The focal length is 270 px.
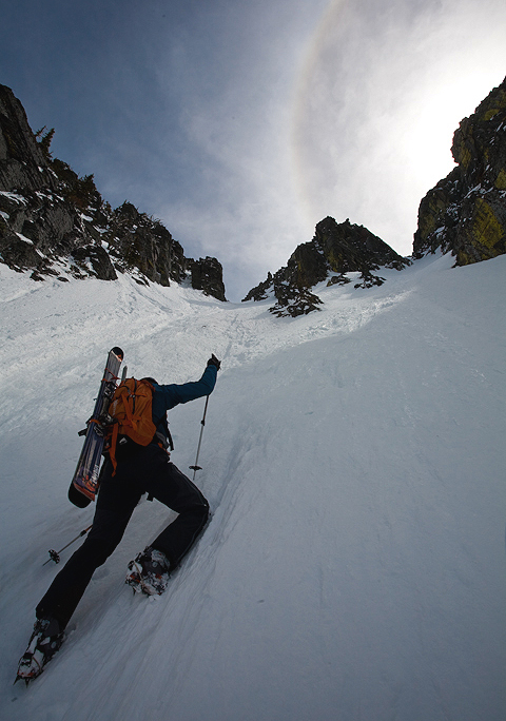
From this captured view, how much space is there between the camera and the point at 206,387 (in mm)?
3848

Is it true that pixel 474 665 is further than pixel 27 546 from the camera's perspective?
No

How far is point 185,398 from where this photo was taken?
3637 millimetres

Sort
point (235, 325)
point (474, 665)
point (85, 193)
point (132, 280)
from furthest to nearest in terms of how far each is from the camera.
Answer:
point (85, 193), point (132, 280), point (235, 325), point (474, 665)

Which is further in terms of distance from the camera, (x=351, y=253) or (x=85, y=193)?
(x=351, y=253)

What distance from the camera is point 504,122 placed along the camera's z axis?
20812 millimetres

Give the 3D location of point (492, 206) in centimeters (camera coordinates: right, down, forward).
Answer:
(1641, -1057, 1817)

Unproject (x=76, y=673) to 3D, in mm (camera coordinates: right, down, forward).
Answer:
(-1301, 2303, 1956)

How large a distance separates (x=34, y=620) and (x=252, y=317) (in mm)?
18751

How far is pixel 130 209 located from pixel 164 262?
15.2m

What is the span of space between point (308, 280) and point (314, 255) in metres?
6.76

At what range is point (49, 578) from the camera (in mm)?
2951

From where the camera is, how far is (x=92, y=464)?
3369 mm

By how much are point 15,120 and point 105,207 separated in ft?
48.2

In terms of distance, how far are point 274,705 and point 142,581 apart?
4.72 feet

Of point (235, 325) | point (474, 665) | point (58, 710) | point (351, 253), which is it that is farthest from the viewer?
point (351, 253)

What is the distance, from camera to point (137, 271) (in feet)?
99.5

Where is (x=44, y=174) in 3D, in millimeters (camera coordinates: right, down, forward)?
(-20865, -18647, 26609)

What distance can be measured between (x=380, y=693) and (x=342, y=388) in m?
4.23

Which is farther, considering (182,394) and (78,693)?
(182,394)

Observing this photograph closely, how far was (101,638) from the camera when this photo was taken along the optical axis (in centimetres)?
216

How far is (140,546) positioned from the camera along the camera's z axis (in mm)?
3104

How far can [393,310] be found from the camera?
1168cm
